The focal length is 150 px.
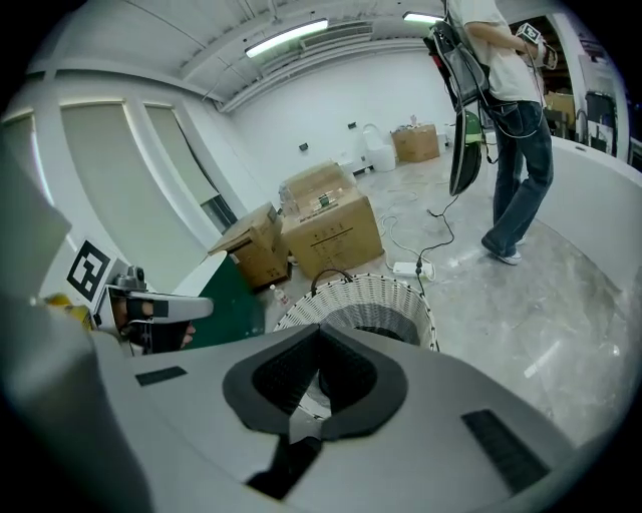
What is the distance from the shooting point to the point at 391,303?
0.440 metres

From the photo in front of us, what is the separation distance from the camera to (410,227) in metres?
1.102

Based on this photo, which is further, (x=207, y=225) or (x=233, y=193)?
(x=233, y=193)

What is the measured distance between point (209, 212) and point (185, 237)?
0.725 meters

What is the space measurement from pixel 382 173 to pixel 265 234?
8.046 ft

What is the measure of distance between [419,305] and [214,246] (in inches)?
53.32

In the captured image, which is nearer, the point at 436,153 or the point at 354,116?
the point at 436,153

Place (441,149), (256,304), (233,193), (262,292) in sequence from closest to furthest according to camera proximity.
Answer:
(256,304), (262,292), (233,193), (441,149)

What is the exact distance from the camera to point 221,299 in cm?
65.2

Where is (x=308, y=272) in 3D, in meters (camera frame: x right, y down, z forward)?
(-0.093, 0.140, 1.019)

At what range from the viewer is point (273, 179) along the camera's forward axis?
3072mm

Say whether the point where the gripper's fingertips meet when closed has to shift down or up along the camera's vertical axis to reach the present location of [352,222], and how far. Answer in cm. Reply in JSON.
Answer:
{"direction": "up", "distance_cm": 21.6}

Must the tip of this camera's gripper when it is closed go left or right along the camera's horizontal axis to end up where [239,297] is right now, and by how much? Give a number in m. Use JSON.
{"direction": "left", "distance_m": 0.492}

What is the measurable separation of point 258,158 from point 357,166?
7.034 feet

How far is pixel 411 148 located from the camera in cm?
226.2

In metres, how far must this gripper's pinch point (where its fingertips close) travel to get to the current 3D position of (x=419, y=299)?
0.345

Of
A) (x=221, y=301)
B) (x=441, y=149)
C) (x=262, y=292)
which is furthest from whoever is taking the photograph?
(x=441, y=149)

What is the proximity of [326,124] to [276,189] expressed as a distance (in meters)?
1.747

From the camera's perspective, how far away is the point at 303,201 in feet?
3.603

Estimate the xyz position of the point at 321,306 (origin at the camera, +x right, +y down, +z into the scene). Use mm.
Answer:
(-2, 186, 498)

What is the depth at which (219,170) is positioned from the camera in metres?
1.743

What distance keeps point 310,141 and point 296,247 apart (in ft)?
9.440

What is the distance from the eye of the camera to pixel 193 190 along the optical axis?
4.848 ft

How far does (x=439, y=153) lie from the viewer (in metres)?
2.242

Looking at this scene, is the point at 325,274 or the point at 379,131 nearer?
the point at 325,274

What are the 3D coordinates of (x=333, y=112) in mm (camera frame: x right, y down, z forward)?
(228, -2779, 2403)

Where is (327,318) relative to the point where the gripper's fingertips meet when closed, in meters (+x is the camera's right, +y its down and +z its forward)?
(0.027, 0.191, 0.420)
